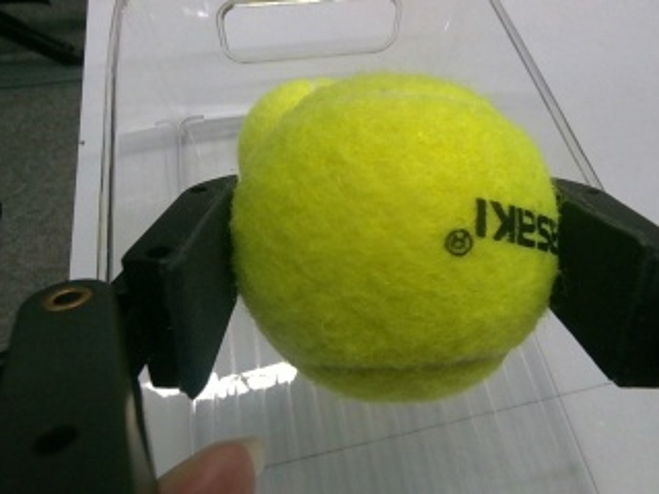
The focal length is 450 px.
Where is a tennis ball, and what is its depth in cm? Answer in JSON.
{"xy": [394, 221], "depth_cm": 7.7}
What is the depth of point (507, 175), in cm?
8.3
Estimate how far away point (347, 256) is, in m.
0.079
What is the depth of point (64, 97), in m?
1.113
